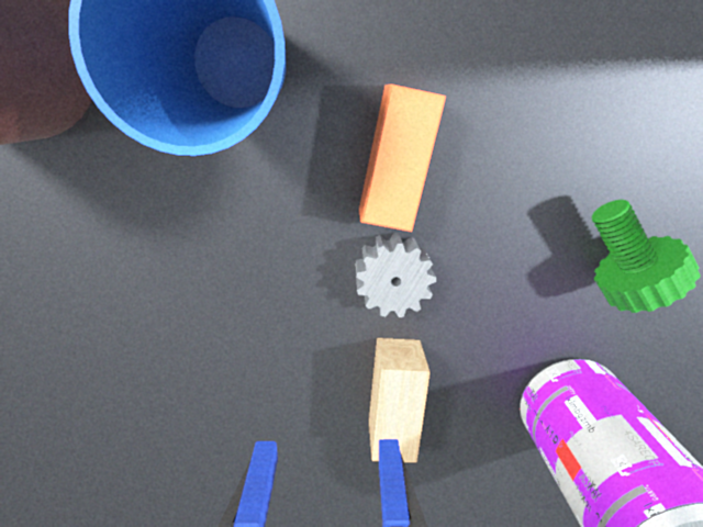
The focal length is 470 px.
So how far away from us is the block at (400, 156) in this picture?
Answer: 0.231 m
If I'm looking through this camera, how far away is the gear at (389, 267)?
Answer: 0.261 m
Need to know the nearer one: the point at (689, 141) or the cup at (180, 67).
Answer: the cup at (180, 67)
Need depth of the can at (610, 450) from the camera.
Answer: 0.234 m
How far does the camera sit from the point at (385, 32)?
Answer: 0.240 m
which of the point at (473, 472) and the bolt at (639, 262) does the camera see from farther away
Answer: the point at (473, 472)
